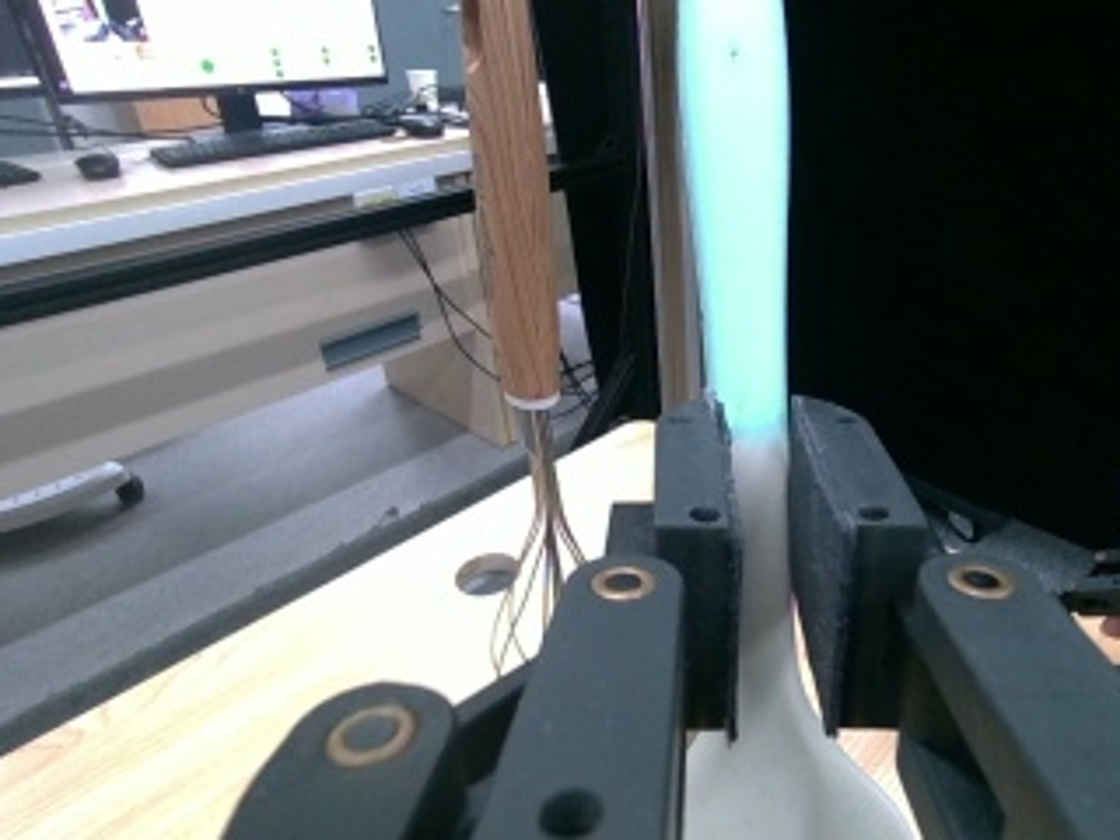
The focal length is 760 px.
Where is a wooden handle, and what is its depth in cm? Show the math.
Position in the image: (509, 134)
Edges: (479, 205), (549, 199)
Size in the image = sqrt((549 - 479)^2 + (205 - 199)^2) = 70 px
Real size ≈ 1.8 cm
Distance = focal length * real size / size in the image = 760 * 1.8 / 70 = 19.5 cm
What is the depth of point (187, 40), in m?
1.427
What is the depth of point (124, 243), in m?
1.140
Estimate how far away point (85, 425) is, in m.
1.230
